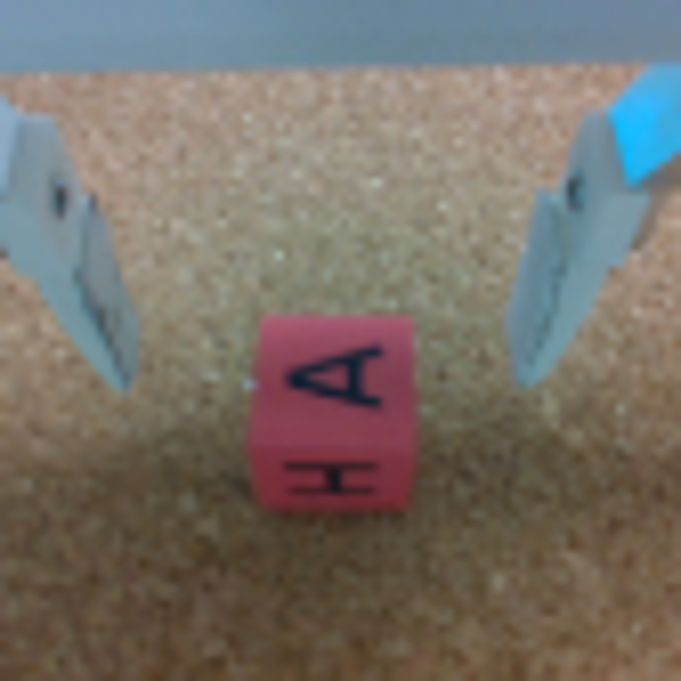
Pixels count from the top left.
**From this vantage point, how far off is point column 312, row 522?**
The depth is 200mm.

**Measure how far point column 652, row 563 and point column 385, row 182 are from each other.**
Just about 130mm.

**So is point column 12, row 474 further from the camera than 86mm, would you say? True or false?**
true

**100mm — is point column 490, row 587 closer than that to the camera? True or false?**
false

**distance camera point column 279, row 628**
Approximately 187mm.

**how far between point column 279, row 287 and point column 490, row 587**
Roughly 98mm in a straight line.

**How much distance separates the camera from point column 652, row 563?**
Roughly 194mm from the viewpoint.

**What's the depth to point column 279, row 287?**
Somewhere near 237mm.

